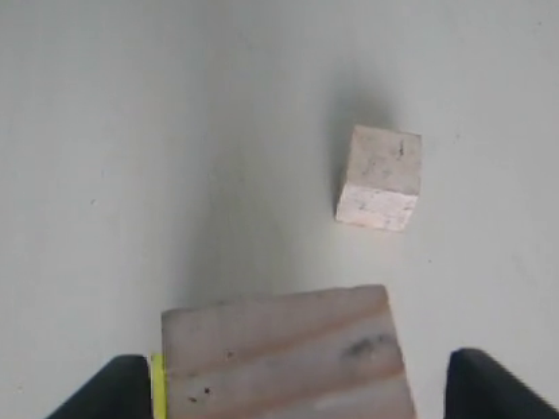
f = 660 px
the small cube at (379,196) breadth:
4 cm.
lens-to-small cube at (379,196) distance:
35 cm.
